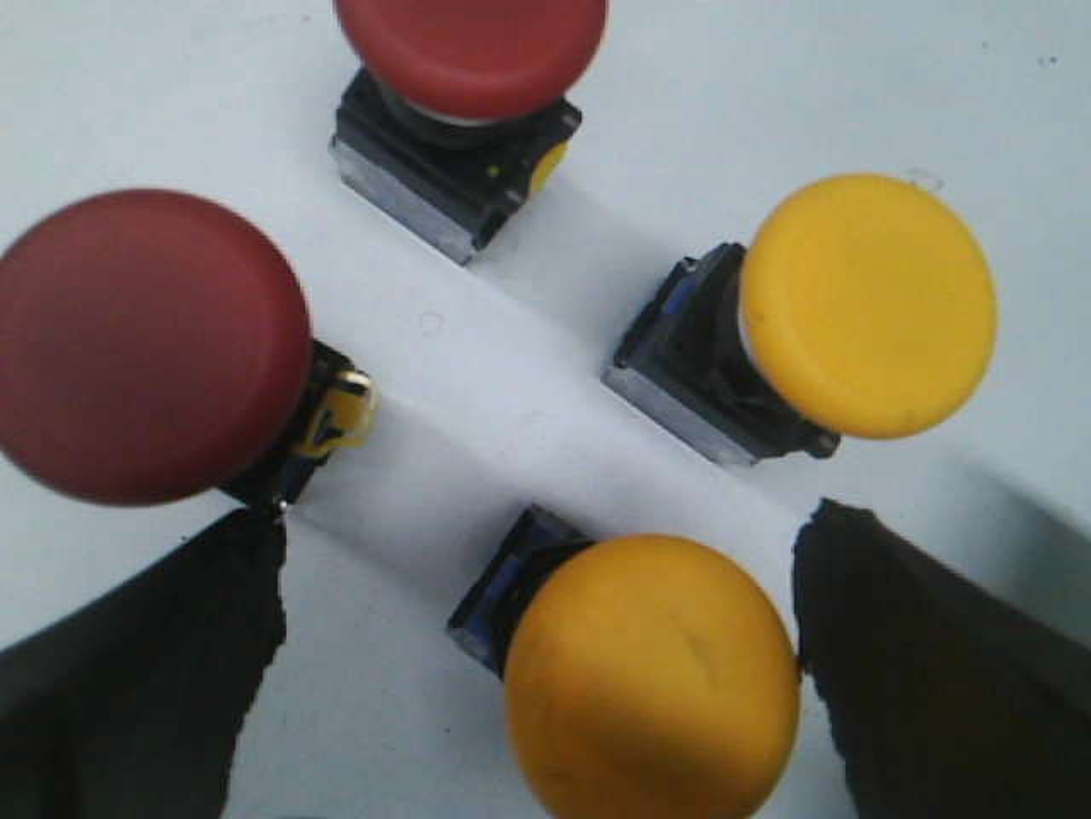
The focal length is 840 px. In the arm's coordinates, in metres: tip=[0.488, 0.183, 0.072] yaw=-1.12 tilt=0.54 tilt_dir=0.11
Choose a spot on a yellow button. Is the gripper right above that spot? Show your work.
Yellow button: at (870, 299)
Spot straight below the gripper: (544, 613)
Gap right in the image ~ 0.043 m
Gap up in the image ~ 0.045 m
Image right, in the arm's axes = (cos(yaw), sin(yaw)) = (cos(-1.12), sin(-1.12)) = (0.436, -0.900)
Image up, in the arm's axes = (-sin(yaw), cos(yaw)) = (0.900, 0.436)
Move = gap right * image right + gap up * image up = 0.043 * (0.436, -0.900) + 0.045 * (0.900, 0.436) = (0.059, -0.019) m
Goal = tip + move = (0.488, 0.183) + (0.059, -0.019) = (0.547, 0.164) m
Distance to move = sqrt(0.059**2 + (-0.019)**2) = 0.062 m
Lined up (within 0.02 m)? 0.062 >= 0.02, so no
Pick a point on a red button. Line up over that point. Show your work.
Red button: at (157, 328)
Spot straight below the gripper: (544, 613)
Gap right in the image ~ -0.050 m
Gap up in the image ~ 0.034 m
Image right, in the arm's axes = (cos(yaw), sin(yaw)) = (cos(-1.12), sin(-1.12)) = (0.436, -0.900)
Image up, in the arm's axes = (-sin(yaw), cos(yaw)) = (0.900, 0.436)
Move = gap right * image right + gap up * image up = -0.050 * (0.436, -0.900) + 0.034 * (0.900, 0.436) = (0.009, 0.060) m
Goal = tip + move = (0.488, 0.183) + (0.009, 0.060) = (0.497, 0.243) m
Distance to move = sqrt(0.009**2 + 0.060**2) = 0.061 m
Already lined up (within 0.02 m)? 0.061 >= 0.02, so no
